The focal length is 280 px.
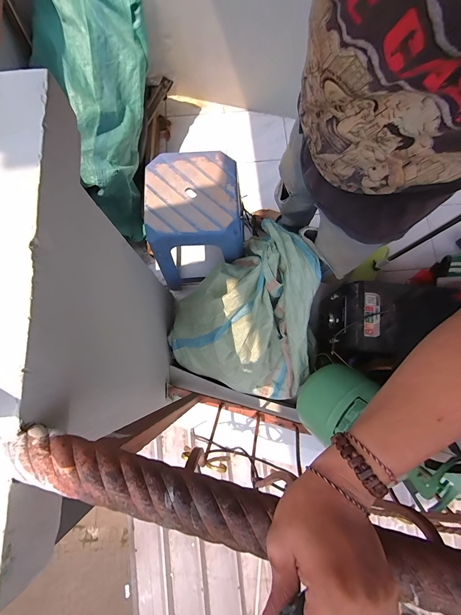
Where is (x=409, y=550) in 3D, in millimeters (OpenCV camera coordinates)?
(150, 203, 232)

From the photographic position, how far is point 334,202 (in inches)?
20.29

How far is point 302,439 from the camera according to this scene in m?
0.999

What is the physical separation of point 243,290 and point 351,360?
53.1 cm

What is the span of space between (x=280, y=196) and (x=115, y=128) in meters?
0.663

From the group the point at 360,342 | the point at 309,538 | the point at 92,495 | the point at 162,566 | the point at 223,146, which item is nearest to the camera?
the point at 309,538

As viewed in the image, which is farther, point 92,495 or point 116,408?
point 116,408

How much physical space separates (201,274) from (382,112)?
0.998m

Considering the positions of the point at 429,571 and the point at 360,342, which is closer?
the point at 429,571

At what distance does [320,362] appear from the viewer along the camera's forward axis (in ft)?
3.342

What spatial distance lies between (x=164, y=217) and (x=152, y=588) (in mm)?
2632

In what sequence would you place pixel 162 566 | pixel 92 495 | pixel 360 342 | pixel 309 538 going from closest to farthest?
pixel 309 538 → pixel 92 495 → pixel 360 342 → pixel 162 566

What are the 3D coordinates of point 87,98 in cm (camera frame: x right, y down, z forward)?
(-48.0, -70.3, 92.1)

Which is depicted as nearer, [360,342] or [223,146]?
[360,342]

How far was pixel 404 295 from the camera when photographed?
0.862 metres

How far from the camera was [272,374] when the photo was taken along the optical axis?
3.172ft

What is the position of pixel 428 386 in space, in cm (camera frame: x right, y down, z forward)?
(15.5, 6.2, 21.6)

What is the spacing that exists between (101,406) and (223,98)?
60.20 inches

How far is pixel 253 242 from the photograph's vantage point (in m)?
0.942

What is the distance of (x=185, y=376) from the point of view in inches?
41.40

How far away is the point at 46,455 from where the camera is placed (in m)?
0.248

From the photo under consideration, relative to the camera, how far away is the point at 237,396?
1021mm

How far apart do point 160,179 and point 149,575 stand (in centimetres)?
269.6
